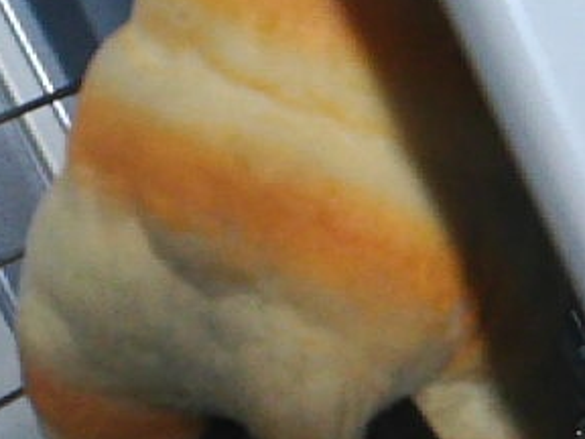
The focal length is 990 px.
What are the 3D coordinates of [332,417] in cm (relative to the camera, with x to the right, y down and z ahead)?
(0.4, 2.1, 10.6)

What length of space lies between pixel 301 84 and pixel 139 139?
0.74 inches

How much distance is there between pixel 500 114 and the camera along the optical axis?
94 mm

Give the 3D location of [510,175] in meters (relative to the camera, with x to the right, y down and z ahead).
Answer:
(0.024, -0.005, 0.107)

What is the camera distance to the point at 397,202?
0.102 metres

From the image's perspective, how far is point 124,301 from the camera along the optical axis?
111 millimetres

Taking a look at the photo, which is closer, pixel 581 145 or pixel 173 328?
pixel 581 145

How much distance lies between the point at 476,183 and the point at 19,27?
157mm

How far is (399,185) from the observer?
4.01 inches

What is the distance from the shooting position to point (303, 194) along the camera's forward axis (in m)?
0.101

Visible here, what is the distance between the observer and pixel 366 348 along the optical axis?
4.11 inches

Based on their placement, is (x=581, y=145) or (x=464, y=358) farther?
(x=464, y=358)

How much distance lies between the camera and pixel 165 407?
117 mm

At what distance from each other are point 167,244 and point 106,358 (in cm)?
1.8

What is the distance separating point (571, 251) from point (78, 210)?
55 millimetres

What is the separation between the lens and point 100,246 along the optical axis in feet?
0.366

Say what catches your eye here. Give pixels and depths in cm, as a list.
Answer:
- bread (254,273): 10.6 cm
